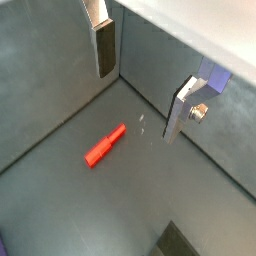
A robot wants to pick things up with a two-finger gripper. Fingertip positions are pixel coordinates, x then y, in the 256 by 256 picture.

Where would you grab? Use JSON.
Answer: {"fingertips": [[97, 134], [114, 163]]}

